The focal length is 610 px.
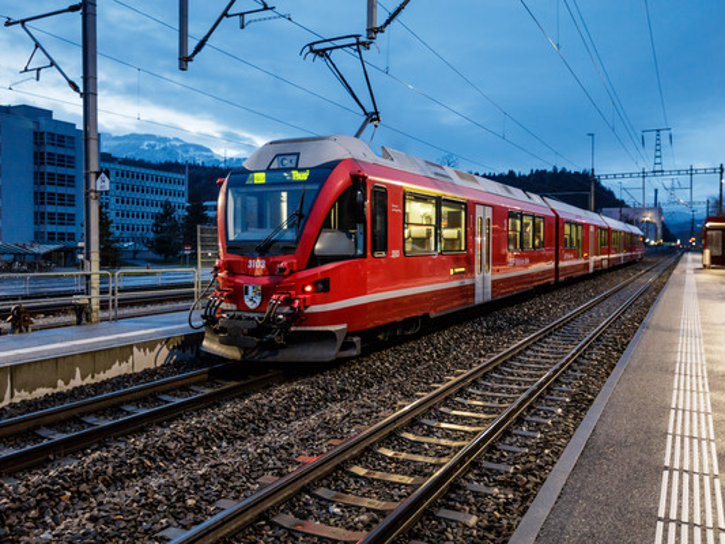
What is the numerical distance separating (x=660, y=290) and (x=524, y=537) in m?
23.0

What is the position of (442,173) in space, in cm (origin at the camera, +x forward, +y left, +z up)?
(1266, -167, 205)

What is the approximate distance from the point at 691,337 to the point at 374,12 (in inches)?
340

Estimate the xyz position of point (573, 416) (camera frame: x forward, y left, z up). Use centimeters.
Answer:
(694, -240, -165)

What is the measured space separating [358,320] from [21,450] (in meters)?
4.75

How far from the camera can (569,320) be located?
1472 cm

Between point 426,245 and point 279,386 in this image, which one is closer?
point 279,386

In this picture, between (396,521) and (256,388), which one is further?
(256,388)

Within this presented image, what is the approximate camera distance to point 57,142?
74808 mm

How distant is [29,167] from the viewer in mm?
73280

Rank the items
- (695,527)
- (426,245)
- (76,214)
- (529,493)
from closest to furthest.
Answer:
(695,527) → (529,493) → (426,245) → (76,214)

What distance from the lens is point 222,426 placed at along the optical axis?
6.43 meters

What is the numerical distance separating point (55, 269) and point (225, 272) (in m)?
52.2

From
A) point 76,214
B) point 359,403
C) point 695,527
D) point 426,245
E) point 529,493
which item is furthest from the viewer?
point 76,214

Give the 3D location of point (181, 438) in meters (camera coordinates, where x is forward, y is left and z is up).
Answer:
(6.02, 1.80, -1.66)

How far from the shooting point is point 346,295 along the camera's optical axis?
863cm

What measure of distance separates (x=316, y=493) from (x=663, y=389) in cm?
517

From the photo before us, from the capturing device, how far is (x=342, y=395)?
7.86 m

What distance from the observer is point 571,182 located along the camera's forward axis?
77.8 meters

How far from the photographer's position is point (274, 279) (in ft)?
27.3

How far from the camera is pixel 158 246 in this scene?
7332 cm

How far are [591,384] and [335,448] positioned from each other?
15.0 feet
